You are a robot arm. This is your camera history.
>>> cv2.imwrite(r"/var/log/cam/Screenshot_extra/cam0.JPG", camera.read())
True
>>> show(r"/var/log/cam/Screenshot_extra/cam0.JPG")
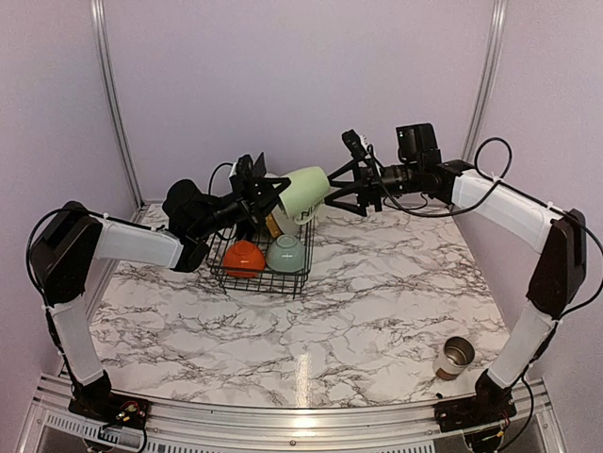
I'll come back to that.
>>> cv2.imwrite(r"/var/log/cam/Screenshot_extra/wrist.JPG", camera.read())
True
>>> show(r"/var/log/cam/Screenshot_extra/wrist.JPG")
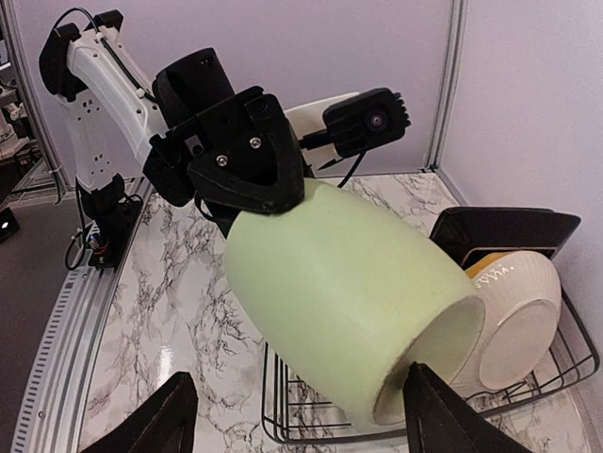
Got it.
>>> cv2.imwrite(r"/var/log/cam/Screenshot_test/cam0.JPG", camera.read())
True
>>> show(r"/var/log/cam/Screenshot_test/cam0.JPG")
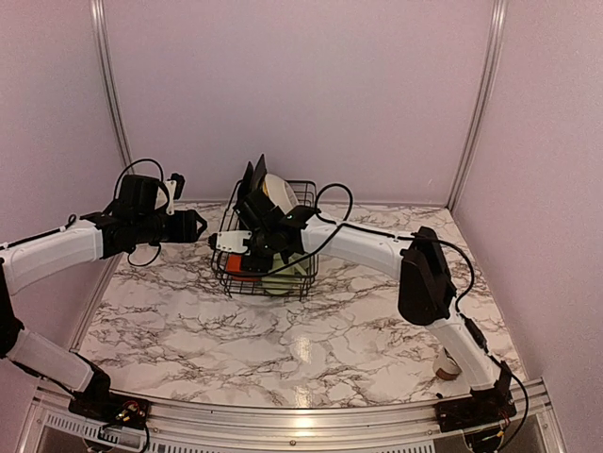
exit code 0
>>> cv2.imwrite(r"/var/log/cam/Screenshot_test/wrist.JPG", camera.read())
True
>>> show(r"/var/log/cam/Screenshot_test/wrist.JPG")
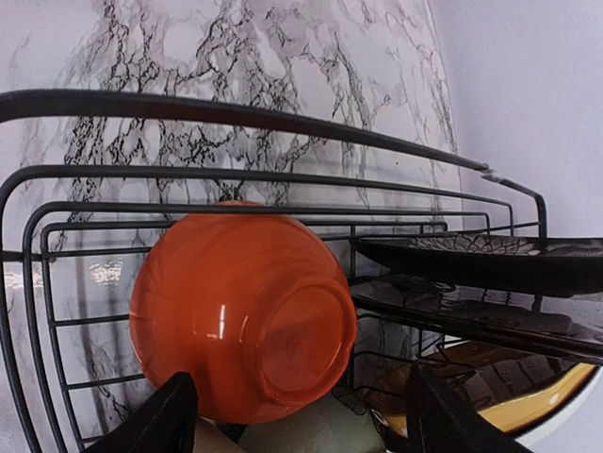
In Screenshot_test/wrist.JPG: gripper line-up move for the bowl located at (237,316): Left 0.9 inches / up 0.4 inches
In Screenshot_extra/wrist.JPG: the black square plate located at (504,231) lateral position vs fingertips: Right 8.8 inches
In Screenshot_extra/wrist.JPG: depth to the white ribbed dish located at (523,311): 10.7 inches
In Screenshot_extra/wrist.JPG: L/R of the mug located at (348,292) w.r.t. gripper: Right
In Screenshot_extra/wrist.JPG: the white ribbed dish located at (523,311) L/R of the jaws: Right
